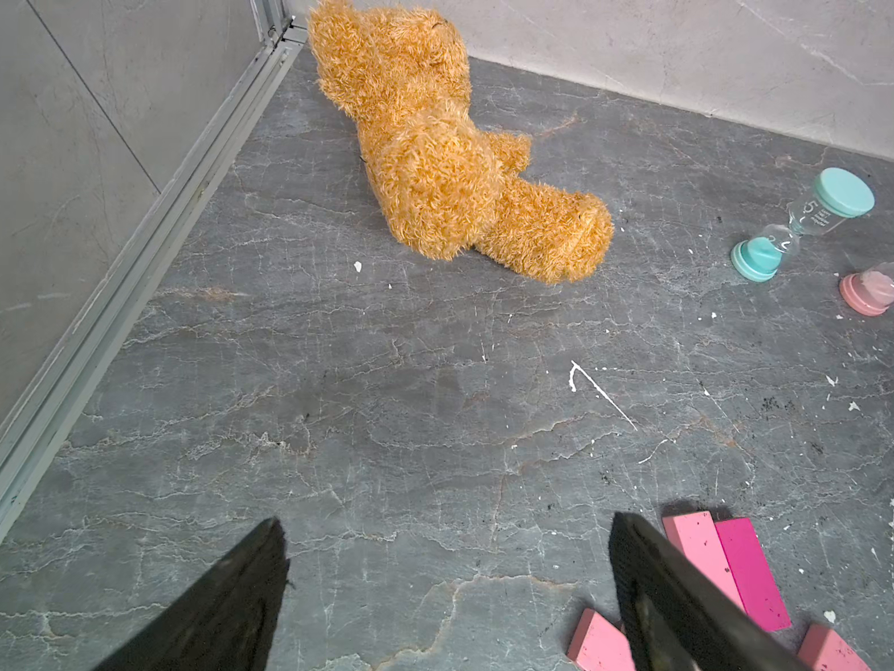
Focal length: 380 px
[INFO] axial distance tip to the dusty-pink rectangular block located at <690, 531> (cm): 11.1
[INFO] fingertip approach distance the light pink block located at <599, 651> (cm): 5.9
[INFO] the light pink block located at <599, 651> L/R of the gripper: right
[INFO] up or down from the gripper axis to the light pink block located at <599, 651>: down
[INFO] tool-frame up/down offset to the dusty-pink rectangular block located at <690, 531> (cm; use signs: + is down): 14.4
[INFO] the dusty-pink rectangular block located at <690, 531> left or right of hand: right
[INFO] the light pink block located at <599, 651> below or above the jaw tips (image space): below
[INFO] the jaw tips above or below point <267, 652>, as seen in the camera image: above
